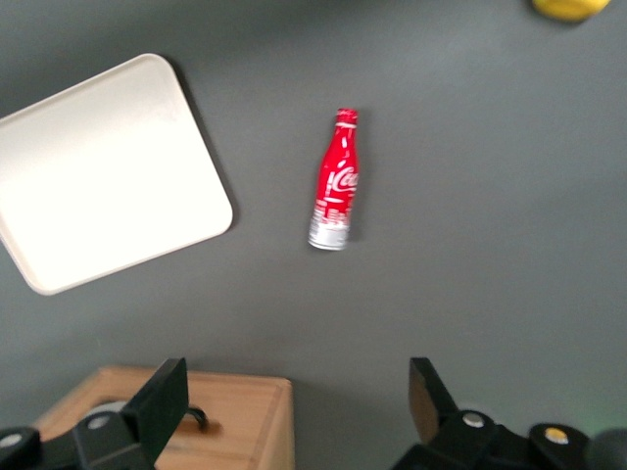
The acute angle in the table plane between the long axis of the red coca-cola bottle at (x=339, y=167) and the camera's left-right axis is 80 deg.
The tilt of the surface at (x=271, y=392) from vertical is 1 deg.
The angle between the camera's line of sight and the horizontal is 74 deg.
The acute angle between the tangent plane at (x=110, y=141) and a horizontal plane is 1 deg.
